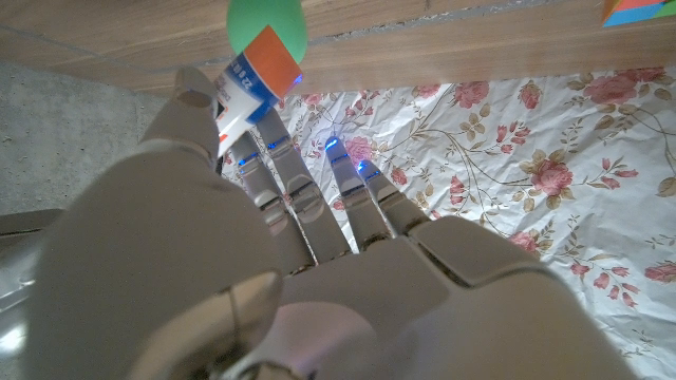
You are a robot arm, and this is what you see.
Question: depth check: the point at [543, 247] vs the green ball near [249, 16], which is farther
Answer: The point at [543, 247]

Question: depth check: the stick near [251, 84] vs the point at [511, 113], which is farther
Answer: The point at [511, 113]

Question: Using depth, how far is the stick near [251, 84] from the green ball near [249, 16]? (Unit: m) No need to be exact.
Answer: 0.11 m

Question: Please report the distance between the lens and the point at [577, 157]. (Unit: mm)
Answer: 414 mm

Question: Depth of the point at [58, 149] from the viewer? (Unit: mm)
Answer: 541 mm

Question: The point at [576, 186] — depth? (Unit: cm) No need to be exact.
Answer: 42 cm

